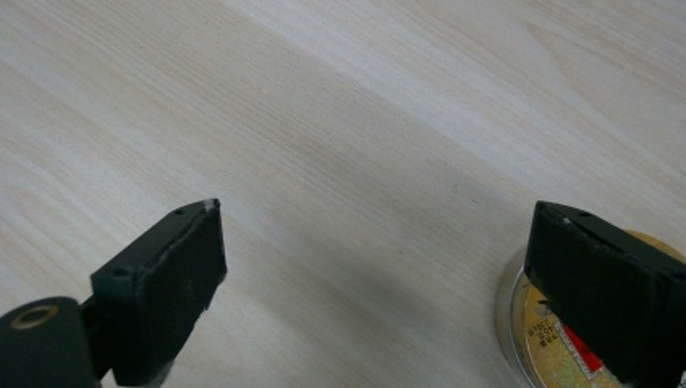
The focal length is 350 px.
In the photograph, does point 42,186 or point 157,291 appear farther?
point 42,186

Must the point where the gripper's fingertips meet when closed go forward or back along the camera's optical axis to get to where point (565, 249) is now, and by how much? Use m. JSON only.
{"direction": "back", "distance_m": 0.033}

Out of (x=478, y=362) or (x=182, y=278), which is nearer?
(x=182, y=278)

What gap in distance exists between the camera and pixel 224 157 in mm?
154

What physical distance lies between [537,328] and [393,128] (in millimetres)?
94

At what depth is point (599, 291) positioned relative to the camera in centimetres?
7.0

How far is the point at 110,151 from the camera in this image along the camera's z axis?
155mm

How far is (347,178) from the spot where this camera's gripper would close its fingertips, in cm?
4.2

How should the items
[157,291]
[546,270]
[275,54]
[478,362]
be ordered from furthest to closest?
[275,54] → [478,362] → [546,270] → [157,291]

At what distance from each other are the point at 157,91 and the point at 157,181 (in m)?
0.04

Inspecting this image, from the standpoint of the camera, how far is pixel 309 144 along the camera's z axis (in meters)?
0.15

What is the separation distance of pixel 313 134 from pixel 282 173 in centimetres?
2.2

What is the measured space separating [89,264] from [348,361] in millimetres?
115

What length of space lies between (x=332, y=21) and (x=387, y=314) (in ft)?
0.44

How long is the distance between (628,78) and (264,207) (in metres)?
0.17

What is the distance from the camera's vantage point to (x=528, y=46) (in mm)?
163

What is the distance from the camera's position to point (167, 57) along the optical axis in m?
0.16

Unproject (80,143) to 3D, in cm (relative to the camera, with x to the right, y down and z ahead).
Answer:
(-11.7, -2.3, 15.6)

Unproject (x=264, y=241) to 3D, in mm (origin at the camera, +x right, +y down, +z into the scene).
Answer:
(-33, 20, 148)

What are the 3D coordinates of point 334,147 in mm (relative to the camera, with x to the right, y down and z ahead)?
(-4, -20, 155)

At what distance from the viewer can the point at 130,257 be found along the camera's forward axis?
0.06 metres

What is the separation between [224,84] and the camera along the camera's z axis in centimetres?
16.0

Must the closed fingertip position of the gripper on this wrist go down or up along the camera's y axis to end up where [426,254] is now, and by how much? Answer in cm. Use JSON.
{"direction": "down", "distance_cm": 1.9}

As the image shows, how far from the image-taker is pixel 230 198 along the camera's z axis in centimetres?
15.1

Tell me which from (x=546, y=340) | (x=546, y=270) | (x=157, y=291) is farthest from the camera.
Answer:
(x=546, y=340)

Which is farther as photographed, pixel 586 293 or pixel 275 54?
pixel 275 54

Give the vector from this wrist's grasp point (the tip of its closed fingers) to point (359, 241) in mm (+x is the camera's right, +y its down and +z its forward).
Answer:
(-1, 14, 35)
